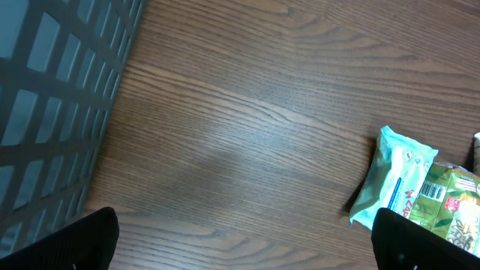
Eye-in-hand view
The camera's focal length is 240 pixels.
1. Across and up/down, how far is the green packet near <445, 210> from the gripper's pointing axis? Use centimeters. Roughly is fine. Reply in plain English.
Aligning the claw with the green packet near <445, 210> in the gripper's frame takes 25 centimeters to the right and 14 centimeters down.
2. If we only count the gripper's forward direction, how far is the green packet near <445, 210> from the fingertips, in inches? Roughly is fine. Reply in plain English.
The approach depth from the fingertips to the green packet near <445, 210> is about 6 inches.
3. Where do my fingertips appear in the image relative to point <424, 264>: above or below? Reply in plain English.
In the image, the fingertips are above point <424, 264>.
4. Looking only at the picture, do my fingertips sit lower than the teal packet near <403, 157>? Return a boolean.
True.
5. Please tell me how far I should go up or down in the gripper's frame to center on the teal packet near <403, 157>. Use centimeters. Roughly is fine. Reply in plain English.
The up/down move of the end effector in its own frame that lines it up with the teal packet near <403, 157> is 7 centimeters down.
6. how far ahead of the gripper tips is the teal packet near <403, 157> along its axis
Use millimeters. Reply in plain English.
Along the tool axis, the teal packet near <403, 157> sits beyond the tool tip by 172 millimeters.
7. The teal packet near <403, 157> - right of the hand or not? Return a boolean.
true
